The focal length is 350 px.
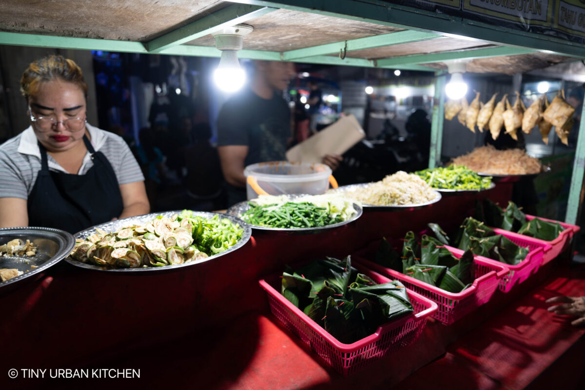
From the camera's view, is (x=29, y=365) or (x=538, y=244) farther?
(x=538, y=244)

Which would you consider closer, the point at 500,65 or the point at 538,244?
the point at 538,244

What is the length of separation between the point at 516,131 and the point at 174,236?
4.22 metres

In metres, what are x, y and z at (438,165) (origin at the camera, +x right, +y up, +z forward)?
(1.87, 0.37, 4.42)

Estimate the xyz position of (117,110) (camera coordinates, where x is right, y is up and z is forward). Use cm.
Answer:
(-322, 156, 638)

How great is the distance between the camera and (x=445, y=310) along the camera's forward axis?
1896 mm

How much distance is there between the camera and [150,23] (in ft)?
5.73

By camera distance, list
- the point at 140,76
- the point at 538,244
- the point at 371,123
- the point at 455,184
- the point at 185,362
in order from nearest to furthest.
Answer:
the point at 185,362, the point at 538,244, the point at 455,184, the point at 140,76, the point at 371,123

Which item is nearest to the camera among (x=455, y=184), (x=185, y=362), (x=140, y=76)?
(x=185, y=362)

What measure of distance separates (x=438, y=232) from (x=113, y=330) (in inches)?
90.6

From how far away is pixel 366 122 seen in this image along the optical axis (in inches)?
512

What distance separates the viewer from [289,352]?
174 centimetres

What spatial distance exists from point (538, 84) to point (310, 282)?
9742 mm

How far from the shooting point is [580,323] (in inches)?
85.6

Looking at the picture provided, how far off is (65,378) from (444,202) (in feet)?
10.1

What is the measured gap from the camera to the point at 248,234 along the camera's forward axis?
6.03 feet

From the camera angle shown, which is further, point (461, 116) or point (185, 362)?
point (461, 116)

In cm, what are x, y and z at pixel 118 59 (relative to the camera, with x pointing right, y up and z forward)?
(-318, 247, 632)

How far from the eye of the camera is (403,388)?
1.73 meters

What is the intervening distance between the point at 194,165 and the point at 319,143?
311 cm

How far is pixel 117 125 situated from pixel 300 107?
4.47m

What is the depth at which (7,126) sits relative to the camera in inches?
214

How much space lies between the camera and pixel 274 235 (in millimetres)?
2105
